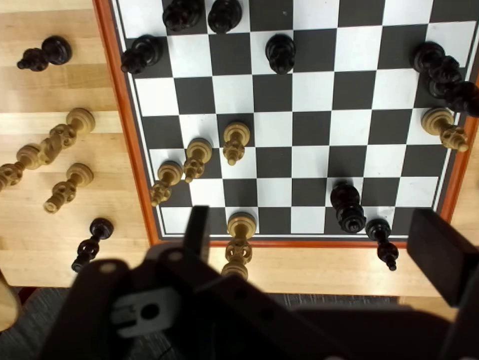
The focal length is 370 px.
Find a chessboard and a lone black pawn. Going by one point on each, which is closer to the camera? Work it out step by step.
Chessboard: pixel (273, 127), depth ≈ 38.9 cm
Lone black pawn: pixel (281, 53), depth ≈ 30.6 cm
Compare the depths: 30.6 < 38.9
Closer: lone black pawn
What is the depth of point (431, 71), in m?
0.31
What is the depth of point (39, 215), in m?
0.50
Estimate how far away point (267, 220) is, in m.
0.45
